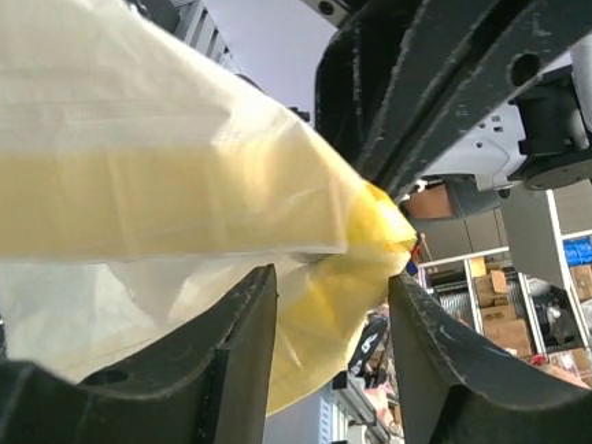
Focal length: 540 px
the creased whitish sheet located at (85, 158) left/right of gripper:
left
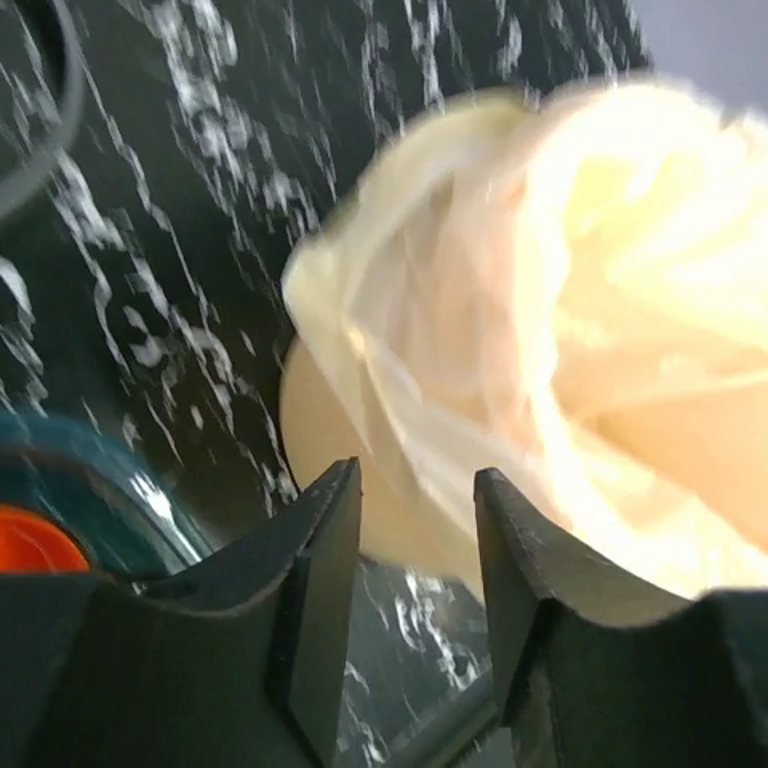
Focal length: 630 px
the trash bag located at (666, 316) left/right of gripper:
right
